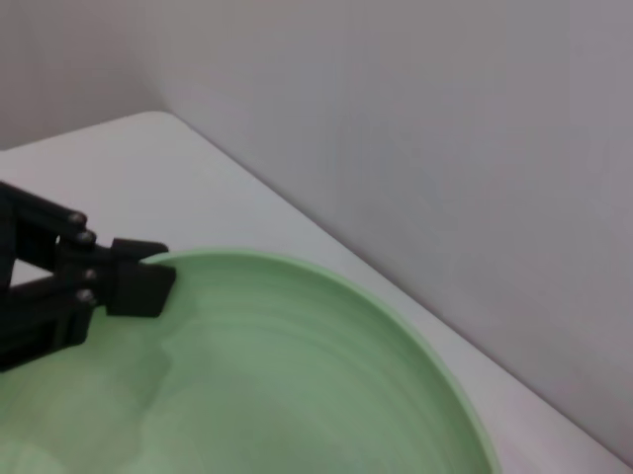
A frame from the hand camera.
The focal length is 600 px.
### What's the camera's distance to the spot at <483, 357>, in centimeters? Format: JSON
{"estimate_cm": 47.4}

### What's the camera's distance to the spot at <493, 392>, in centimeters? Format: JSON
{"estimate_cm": 44.9}

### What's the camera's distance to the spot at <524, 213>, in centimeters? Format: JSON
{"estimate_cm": 39.0}

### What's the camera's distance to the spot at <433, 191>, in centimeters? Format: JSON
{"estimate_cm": 43.8}

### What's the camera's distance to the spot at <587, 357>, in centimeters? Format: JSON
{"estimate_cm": 40.8}

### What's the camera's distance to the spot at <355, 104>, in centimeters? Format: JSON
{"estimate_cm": 45.4}

